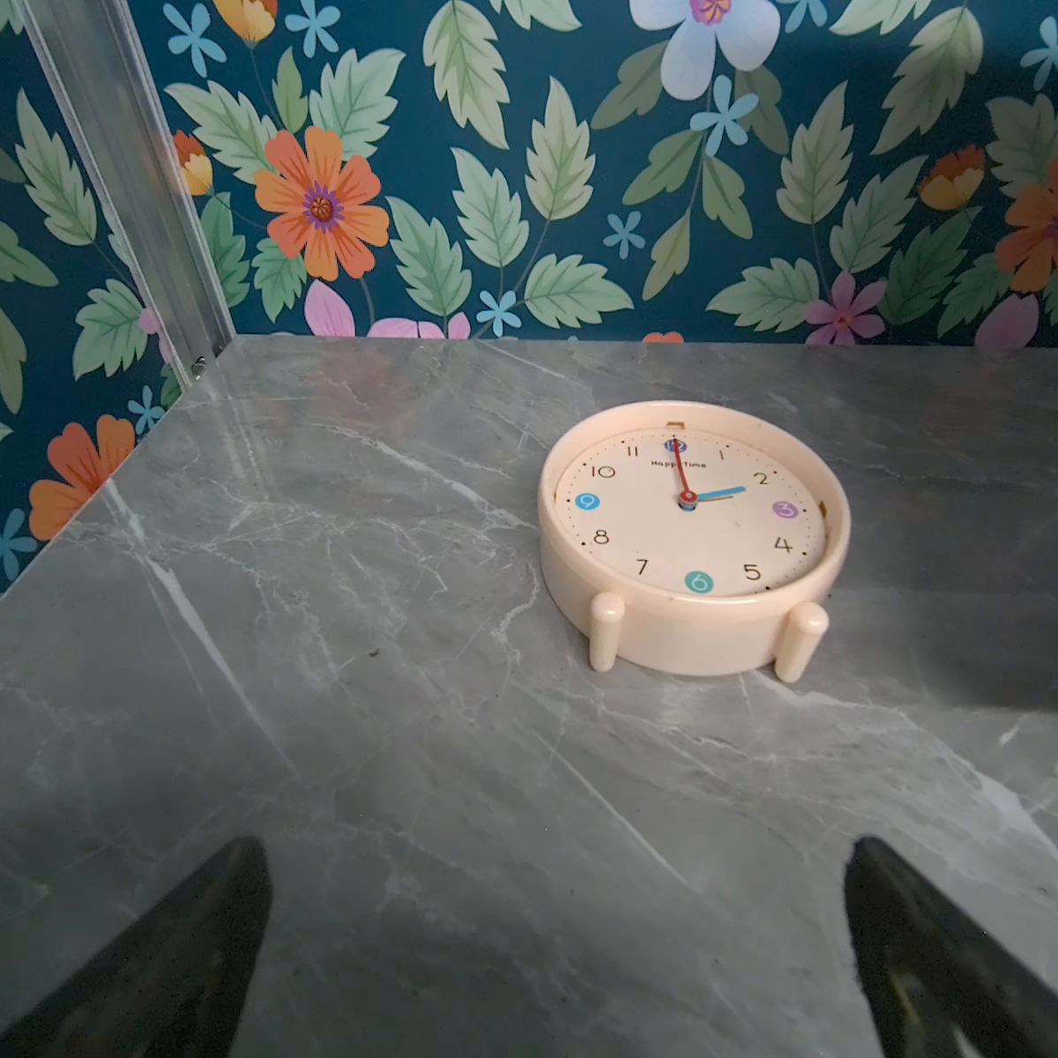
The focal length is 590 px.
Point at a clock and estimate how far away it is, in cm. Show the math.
Pixel: (690, 542)
Opposite edges: (540, 531), (847, 548)
Size in pixels = sqrt((847 - 540)^2 + (548 - 531)^2) = 307 px
Physical size: about 11.4 cm
Distance from the camera = focal length * physical size / size in pixels = 590 * 11.4 / 307 = 21.9 cm
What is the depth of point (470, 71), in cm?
35.2
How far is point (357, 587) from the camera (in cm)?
25.2
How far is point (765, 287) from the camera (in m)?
0.41
